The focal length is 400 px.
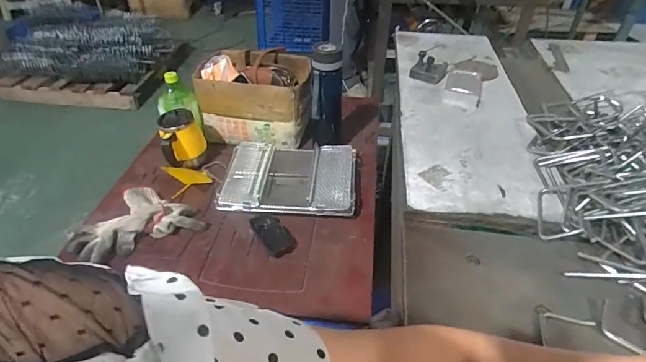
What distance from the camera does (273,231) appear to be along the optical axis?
866mm

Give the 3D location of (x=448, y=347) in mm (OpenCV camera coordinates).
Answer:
(97, 129, 314)

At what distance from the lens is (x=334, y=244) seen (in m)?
0.85

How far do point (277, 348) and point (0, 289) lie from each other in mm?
166

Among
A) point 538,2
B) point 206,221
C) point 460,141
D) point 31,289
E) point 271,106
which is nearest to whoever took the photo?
point 31,289

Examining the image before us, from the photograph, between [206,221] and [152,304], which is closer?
[152,304]

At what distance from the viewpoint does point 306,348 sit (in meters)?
0.29

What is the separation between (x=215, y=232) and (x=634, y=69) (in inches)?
39.98

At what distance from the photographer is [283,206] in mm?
897

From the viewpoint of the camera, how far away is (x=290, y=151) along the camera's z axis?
106.8cm

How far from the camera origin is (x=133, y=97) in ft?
8.45

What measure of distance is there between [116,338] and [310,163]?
2.632 feet

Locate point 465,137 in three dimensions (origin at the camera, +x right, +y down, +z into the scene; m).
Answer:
(0.247, -0.077, 0.707)

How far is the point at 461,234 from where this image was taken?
0.52 m

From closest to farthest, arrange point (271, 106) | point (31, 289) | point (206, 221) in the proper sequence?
point (31, 289), point (206, 221), point (271, 106)

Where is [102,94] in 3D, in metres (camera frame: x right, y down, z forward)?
(-1.427, -0.557, 2.574)

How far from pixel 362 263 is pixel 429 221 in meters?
0.29

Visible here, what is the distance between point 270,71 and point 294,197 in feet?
1.22

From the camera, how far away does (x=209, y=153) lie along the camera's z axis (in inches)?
41.65

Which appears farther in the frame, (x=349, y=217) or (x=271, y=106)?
(x=271, y=106)

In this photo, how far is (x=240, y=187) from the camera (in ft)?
3.10

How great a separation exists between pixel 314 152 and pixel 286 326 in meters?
0.76

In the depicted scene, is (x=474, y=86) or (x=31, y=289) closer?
(x=31, y=289)
